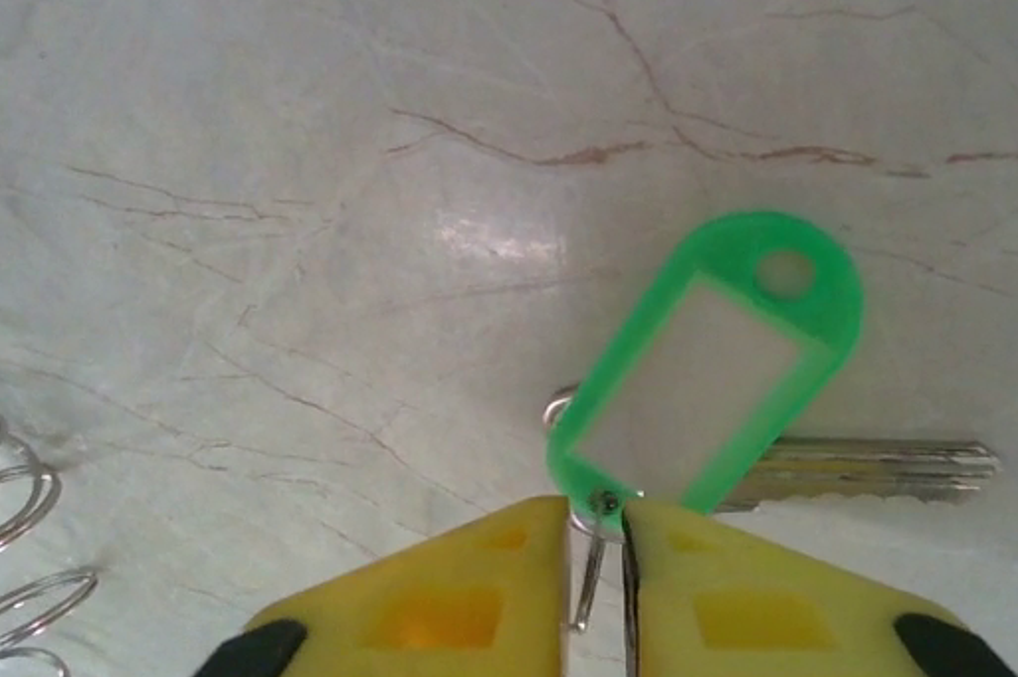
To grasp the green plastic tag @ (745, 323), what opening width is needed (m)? 0.022 meters
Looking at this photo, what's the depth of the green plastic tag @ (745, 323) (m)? 0.086 meters
